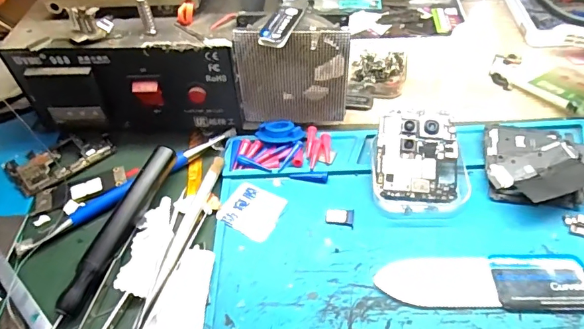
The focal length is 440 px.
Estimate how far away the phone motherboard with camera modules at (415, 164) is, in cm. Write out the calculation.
Endpoints: (417, 109), (417, 218)
Actual span ≈ 7.6 cm
Span in the image = 218 - 109 = 109 px
Distance from the camera = focal length * actual span / span in the image = 440 * 7.6 / 109 = 30.7 cm
